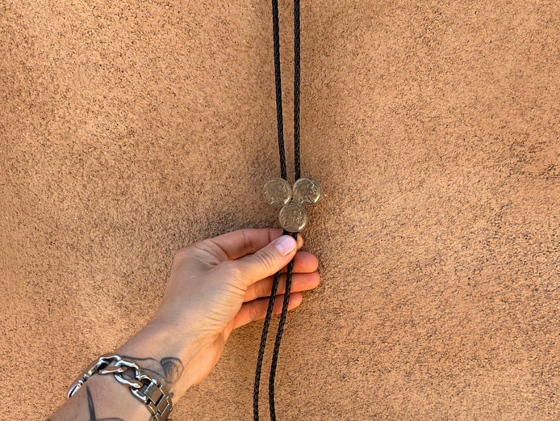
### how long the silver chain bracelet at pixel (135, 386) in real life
Approximately 6.1 cm.

